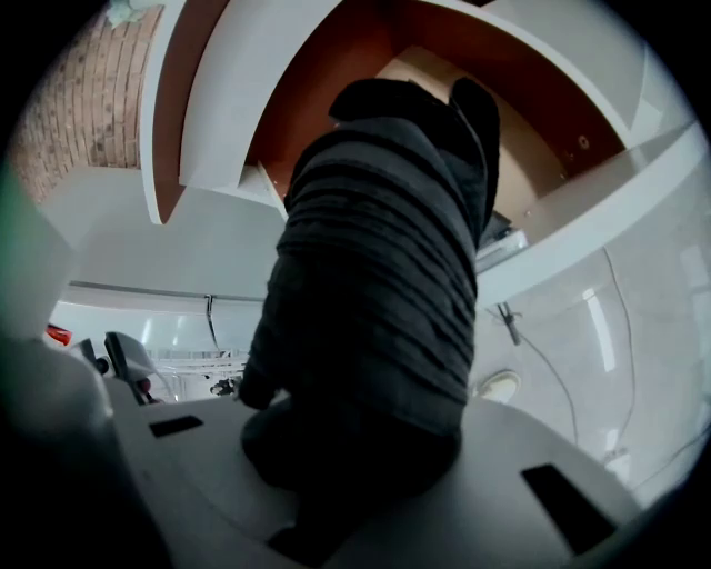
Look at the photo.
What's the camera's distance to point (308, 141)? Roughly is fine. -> roughly 22 centimeters
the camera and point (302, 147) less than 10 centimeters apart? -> no
